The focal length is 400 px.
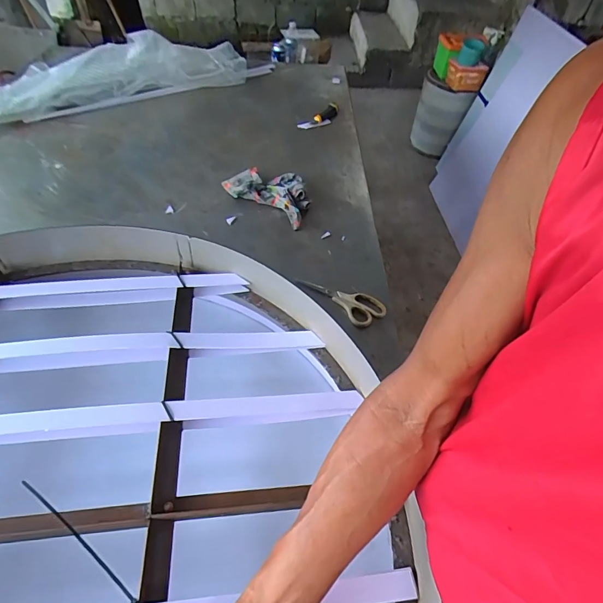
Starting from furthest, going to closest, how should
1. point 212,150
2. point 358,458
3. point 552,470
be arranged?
point 212,150
point 358,458
point 552,470

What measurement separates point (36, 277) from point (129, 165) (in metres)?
0.528

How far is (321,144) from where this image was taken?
1.275 m

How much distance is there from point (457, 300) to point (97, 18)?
95.35 inches

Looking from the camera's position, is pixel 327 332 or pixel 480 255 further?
pixel 327 332

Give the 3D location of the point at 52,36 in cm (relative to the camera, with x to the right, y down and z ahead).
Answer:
(-117.4, -125.2, 188.8)

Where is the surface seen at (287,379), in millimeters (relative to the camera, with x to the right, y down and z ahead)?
(-24, 136, 693)

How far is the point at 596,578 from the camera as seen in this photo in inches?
8.37

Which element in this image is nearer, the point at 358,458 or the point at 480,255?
the point at 480,255

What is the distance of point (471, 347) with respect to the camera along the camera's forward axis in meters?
0.297

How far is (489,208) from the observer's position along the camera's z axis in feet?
0.896

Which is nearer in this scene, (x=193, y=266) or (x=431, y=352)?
(x=431, y=352)

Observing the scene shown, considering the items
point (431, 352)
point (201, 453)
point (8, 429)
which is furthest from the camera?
point (201, 453)

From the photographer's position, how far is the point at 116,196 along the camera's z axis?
3.258ft

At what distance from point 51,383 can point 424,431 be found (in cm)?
54.6

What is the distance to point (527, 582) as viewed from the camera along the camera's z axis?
0.259 metres

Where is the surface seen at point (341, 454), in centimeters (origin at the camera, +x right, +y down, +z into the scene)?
(3.8, 14.6, 38.1)

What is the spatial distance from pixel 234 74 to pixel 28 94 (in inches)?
27.21

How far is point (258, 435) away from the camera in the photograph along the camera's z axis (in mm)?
602

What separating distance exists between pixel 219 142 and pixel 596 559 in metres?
1.240

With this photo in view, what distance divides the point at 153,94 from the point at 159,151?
13.97 inches

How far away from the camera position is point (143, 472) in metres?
0.560

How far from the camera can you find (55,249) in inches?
27.36
